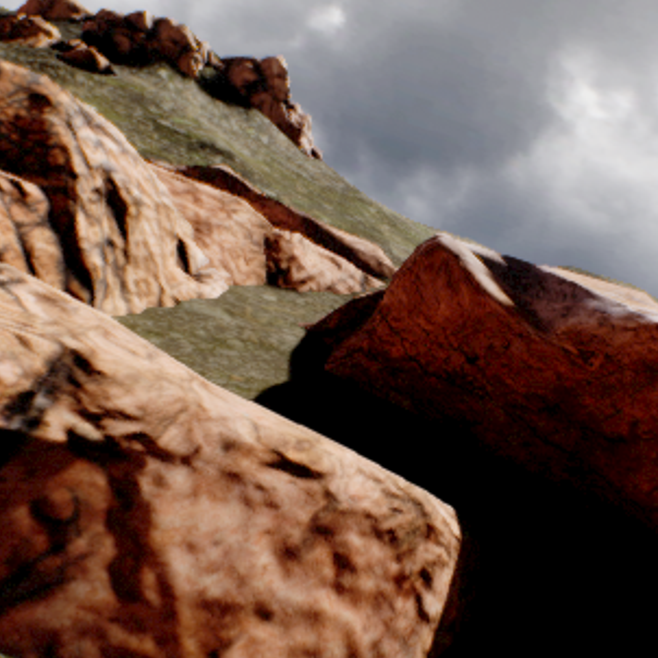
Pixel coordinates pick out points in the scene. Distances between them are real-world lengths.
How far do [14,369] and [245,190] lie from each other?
30.3 meters

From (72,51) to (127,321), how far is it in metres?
48.2

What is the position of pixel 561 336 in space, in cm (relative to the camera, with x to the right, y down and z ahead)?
(616, 22, 1773)

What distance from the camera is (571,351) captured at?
56.7 ft

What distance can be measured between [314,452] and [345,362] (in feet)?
35.9

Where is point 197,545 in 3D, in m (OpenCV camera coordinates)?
(-1.85, 3.17, 10.31)

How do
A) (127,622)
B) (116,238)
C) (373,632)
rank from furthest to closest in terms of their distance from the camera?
(116,238) > (373,632) > (127,622)

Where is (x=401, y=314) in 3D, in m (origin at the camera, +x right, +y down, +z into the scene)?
(2.32, -0.40, 21.25)

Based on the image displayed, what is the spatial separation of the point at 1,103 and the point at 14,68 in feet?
4.74

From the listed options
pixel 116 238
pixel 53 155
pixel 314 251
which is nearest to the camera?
pixel 53 155

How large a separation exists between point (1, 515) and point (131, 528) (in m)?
1.62

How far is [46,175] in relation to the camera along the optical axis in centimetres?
2111

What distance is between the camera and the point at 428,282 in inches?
801

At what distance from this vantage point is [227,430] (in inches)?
458

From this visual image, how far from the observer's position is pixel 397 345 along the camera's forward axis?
21.6 metres

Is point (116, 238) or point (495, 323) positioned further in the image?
point (116, 238)

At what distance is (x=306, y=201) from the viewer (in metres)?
54.3

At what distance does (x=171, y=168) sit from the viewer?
41805 millimetres

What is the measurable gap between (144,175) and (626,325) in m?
17.2

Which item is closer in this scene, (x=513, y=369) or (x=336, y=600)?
(x=336, y=600)

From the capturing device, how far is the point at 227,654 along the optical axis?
9.70m

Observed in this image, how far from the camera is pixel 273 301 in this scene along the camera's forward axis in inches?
1164

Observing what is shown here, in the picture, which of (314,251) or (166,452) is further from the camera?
(314,251)
